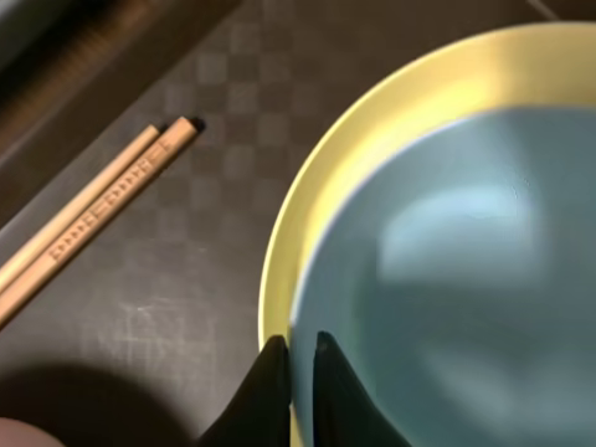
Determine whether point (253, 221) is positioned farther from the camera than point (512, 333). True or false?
true
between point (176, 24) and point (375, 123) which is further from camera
point (176, 24)
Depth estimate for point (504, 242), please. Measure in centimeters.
13 centimetres
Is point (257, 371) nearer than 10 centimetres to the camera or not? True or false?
true
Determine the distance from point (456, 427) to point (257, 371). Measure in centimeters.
9 centimetres
